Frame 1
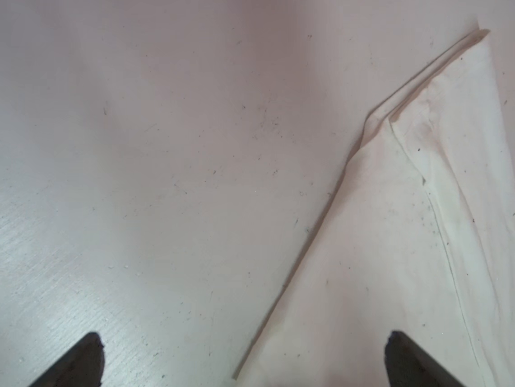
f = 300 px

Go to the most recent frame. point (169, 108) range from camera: 17.6 centimetres
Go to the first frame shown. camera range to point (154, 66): 16.9 centimetres
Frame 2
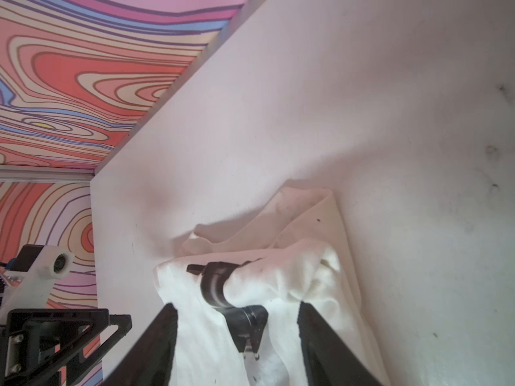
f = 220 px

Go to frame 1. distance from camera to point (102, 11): 15.3 centimetres
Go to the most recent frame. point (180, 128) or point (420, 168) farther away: point (180, 128)
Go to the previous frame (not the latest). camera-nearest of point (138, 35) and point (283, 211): point (138, 35)
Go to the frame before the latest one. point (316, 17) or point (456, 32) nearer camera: point (316, 17)
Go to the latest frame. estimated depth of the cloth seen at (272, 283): 13.8 centimetres
